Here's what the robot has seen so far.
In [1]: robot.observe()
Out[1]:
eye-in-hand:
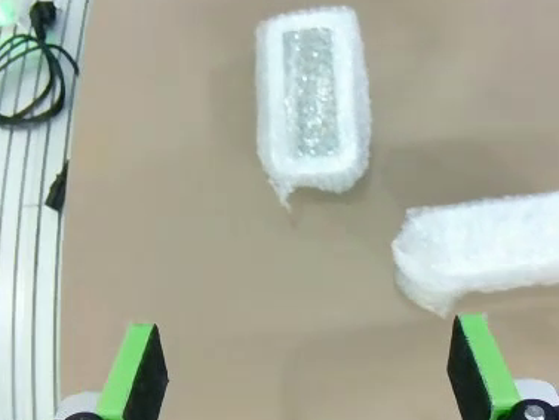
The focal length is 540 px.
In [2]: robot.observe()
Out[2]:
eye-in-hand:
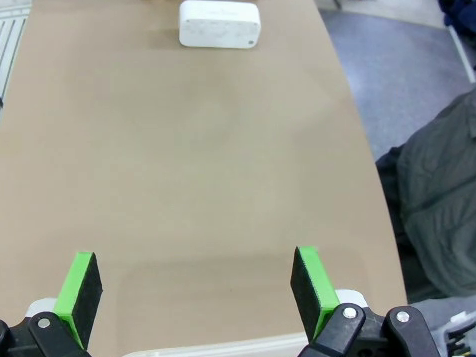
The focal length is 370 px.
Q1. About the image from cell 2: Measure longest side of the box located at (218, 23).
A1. It's about 13.6 centimetres long.

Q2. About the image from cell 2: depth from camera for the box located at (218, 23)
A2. Around 57.3 centimetres.

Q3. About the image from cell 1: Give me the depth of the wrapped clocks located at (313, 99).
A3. Estimated at 42.2 centimetres.

